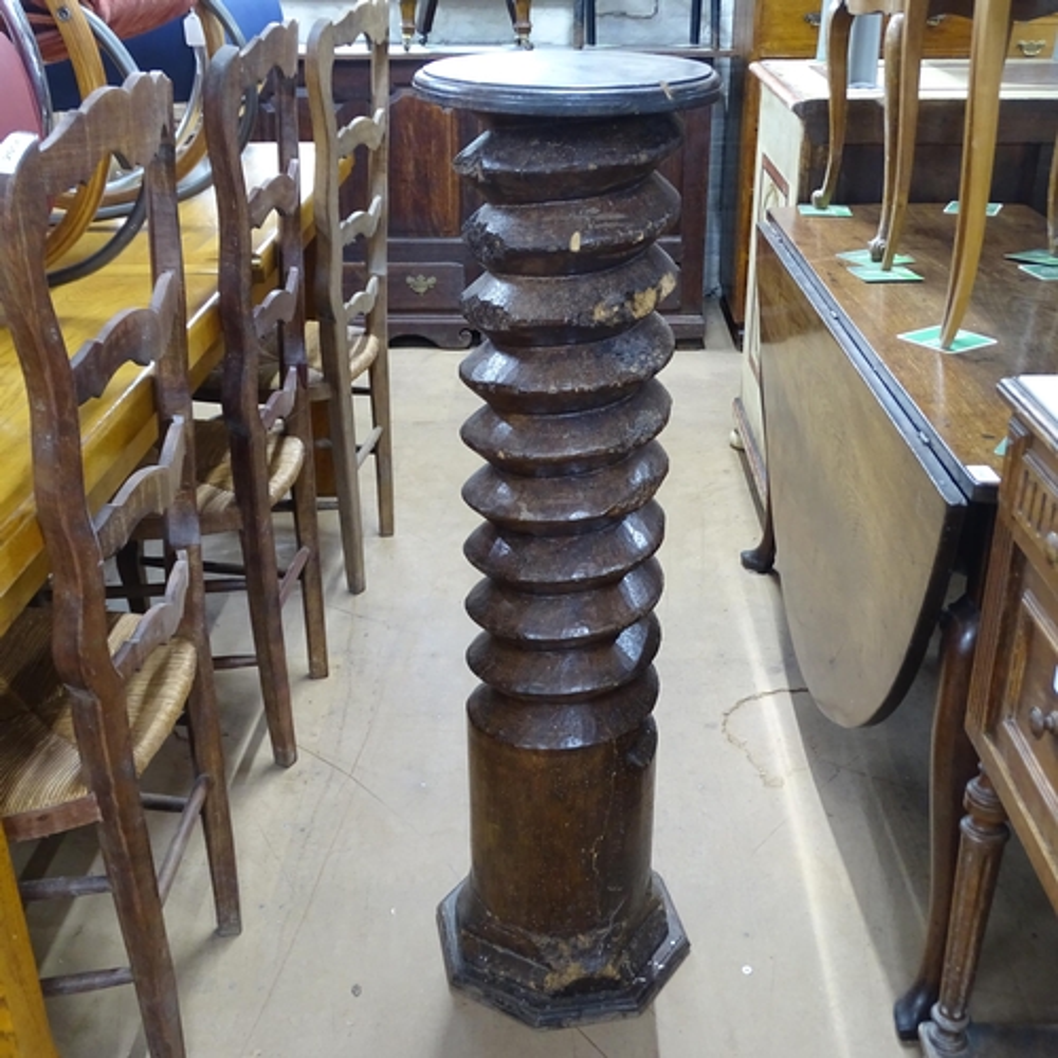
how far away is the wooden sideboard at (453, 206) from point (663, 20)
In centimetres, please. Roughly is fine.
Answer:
84 centimetres
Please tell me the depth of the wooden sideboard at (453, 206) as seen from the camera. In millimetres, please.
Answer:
4011 millimetres
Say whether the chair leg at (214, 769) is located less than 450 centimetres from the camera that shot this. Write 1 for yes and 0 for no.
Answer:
1
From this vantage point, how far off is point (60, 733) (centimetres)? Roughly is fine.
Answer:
181 centimetres
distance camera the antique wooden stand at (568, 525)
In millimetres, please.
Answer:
1772 millimetres
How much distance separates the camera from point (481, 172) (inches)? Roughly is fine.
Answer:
66 inches
